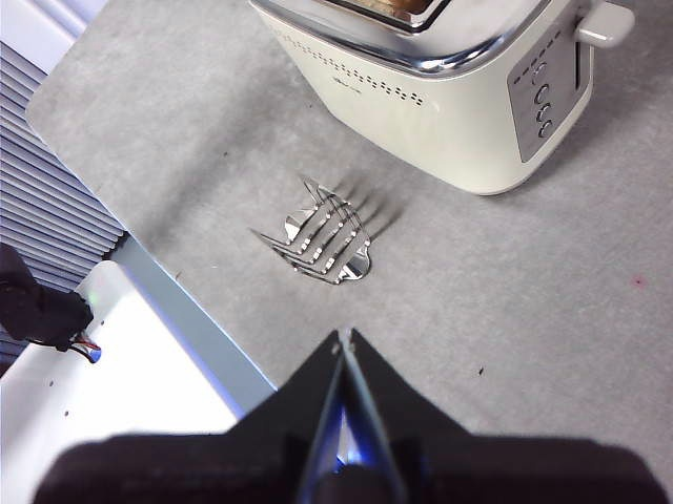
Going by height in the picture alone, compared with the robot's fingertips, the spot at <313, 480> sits lower.
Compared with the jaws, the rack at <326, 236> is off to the left.
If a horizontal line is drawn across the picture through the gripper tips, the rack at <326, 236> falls above it.
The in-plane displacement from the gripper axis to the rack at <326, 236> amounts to 1.9 cm left and 8.9 cm down.
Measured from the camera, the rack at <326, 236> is 48.2 cm away.
